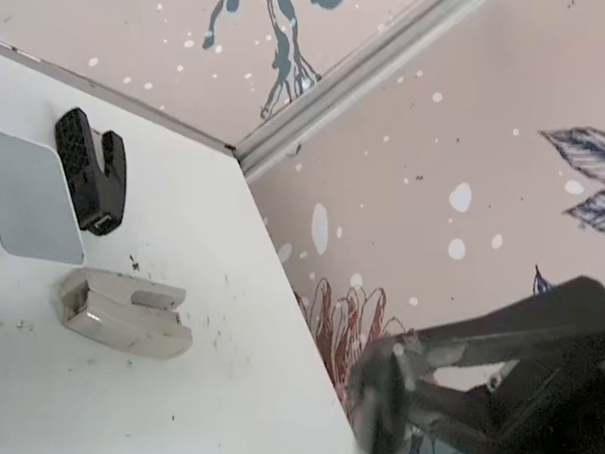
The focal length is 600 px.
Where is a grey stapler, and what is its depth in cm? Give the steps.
Position in the image: (119, 309)
Endpoints: (60, 297), (188, 329)
Apparent span = √((188 - 60)² + (329 - 297)²) = 132 px
Physical span ≈ 9.7 cm
Depth = focal length × physical span / apparent span = 600 × 9.7 / 132 = 44.1 cm
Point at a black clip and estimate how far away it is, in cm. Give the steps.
Position in the image: (95, 177)
Endpoints: (79, 109), (114, 230)
Apparent span = √((114 - 79)² + (230 - 109)²) = 126 px
Physical span ≈ 10.5 cm
Depth = focal length × physical span / apparent span = 600 × 10.5 / 126 = 50.0 cm
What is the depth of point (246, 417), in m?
0.528
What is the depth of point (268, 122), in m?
0.873
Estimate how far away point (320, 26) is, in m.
0.764
